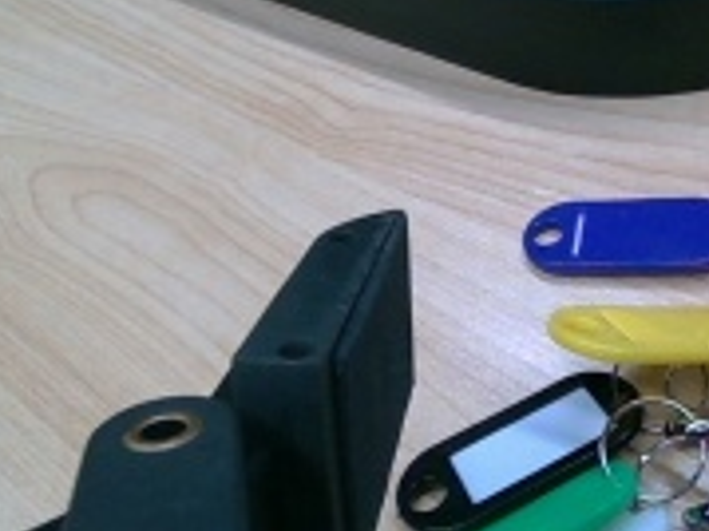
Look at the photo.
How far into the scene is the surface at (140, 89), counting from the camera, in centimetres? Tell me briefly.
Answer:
The depth of the surface at (140, 89) is 27.9 cm.
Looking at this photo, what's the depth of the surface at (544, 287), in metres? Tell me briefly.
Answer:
Seen from the camera, the surface at (544, 287) lies at a depth of 0.181 m.
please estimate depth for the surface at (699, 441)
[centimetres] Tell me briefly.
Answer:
The depth of the surface at (699, 441) is 14.1 cm.
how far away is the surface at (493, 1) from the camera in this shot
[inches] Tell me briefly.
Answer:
In camera coordinates, the surface at (493, 1) has a depth of 8.5 in.
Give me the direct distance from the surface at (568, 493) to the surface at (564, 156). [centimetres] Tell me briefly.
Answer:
Measured in 3D, the distance from the surface at (568, 493) to the surface at (564, 156) is 9.5 cm.
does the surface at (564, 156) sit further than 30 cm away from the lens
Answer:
no
